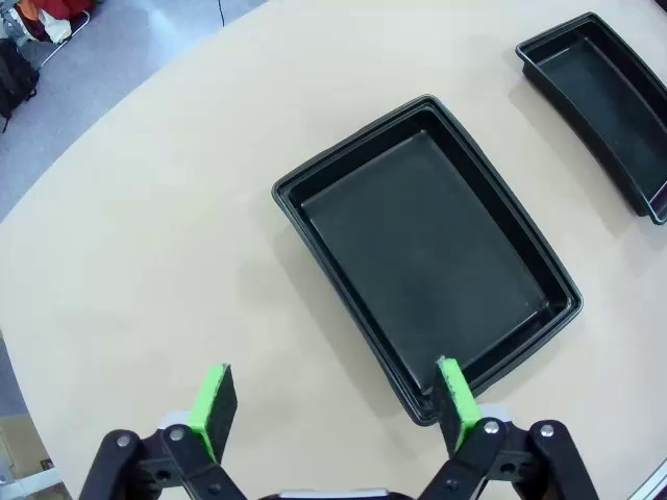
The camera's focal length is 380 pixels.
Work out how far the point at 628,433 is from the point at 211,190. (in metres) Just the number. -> 0.406
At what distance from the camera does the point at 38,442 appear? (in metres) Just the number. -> 0.916
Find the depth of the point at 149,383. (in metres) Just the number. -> 0.267
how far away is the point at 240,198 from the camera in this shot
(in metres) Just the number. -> 0.285
